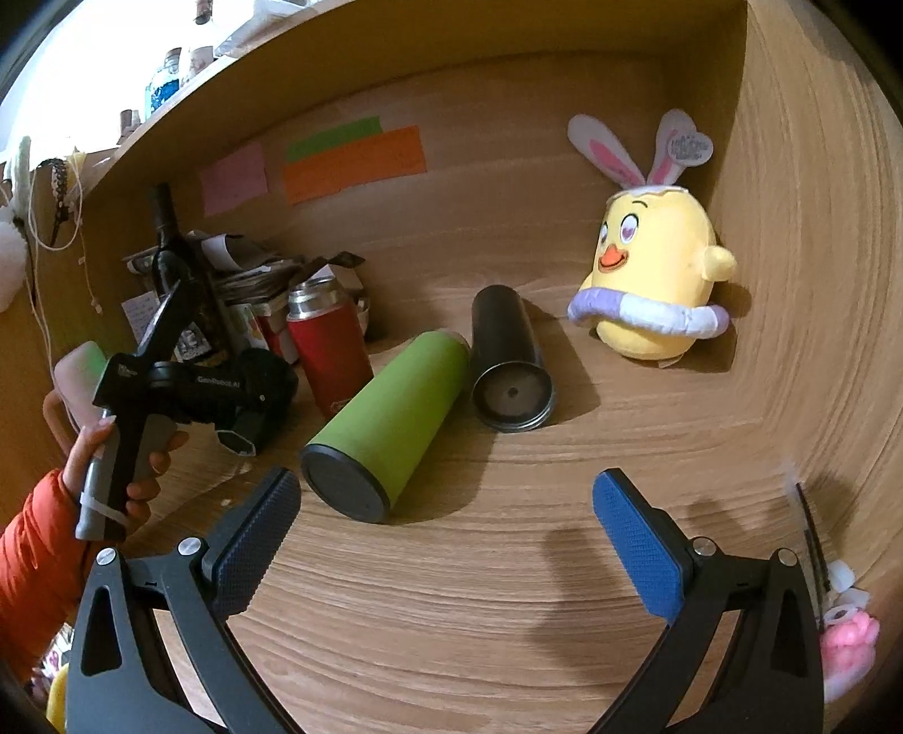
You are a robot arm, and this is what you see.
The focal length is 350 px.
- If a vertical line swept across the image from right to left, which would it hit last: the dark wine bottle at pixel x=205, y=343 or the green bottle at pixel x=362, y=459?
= the dark wine bottle
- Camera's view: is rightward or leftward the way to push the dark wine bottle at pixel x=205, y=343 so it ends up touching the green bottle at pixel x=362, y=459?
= rightward
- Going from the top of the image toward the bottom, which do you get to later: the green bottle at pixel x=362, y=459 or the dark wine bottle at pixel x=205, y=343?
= the green bottle
